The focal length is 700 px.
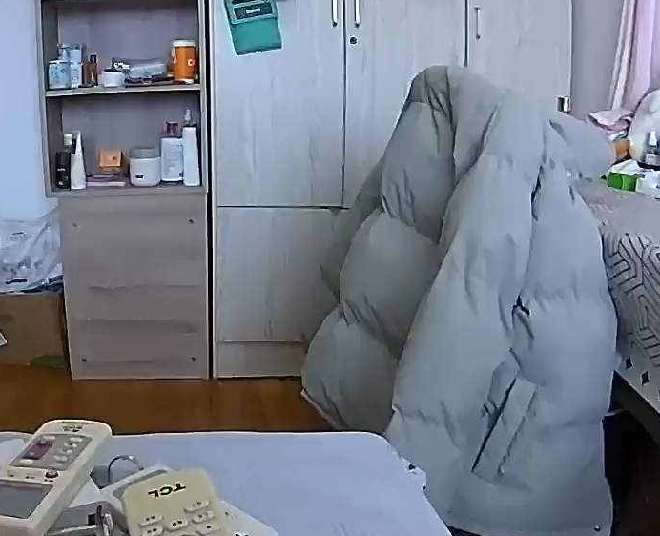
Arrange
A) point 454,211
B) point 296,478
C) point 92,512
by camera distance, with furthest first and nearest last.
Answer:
point 454,211, point 296,478, point 92,512

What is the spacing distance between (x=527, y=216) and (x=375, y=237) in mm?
317

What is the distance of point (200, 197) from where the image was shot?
6.901 feet

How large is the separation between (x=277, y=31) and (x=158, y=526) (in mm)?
1818

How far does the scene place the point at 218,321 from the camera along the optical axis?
2.195m

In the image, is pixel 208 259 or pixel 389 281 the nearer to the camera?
pixel 389 281

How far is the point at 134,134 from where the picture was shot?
2193 mm

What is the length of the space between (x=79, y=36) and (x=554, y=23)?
1.506 meters

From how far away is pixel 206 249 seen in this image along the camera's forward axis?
2.141 m

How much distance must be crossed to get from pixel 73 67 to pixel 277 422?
4.040ft

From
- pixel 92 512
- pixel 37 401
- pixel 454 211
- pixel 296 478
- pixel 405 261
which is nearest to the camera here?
pixel 92 512

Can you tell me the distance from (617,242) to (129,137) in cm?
167.6

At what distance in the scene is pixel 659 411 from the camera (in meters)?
0.855

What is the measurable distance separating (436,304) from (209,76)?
1361mm

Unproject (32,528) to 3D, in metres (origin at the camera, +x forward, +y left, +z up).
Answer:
(0.334, 0.155, -0.136)

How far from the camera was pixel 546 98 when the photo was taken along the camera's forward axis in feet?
7.249

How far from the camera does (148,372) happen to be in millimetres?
2208

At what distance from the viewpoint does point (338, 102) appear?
2079mm

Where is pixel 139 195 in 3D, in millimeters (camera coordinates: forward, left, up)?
(2075, 558, 224)

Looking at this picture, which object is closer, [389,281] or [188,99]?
[389,281]

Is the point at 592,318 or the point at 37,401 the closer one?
the point at 592,318

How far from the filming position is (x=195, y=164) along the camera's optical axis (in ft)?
6.993

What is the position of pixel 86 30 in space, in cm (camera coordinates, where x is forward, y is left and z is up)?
(210.8, 73.4, 79.1)
